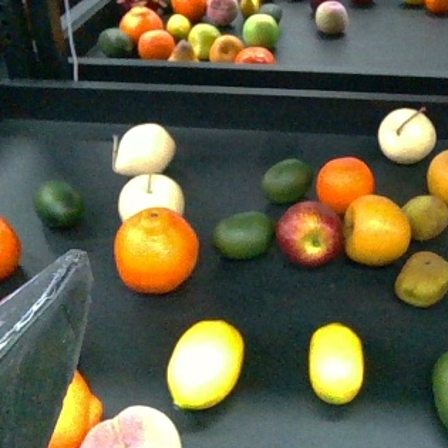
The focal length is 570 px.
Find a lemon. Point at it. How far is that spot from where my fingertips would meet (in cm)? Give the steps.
Where the fingertips would meet: pixel (327, 273), depth ≈ 10.0 cm
Lemon: pixel (205, 363), depth ≈ 52.9 cm
Forward = object depth − fingertip depth = 52.9 − 10.0 = 42.9 cm
Right of the fingertips ≈ -8.1 cm
Down from the fingertips ≈ 18.1 cm
Total distance = √(forward² + right² + down²) = √(42.9² + (-8.1)² + 18.1²) = 47.3 cm
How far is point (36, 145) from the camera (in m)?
0.96
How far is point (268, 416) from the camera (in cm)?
54.0
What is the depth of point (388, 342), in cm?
61.0
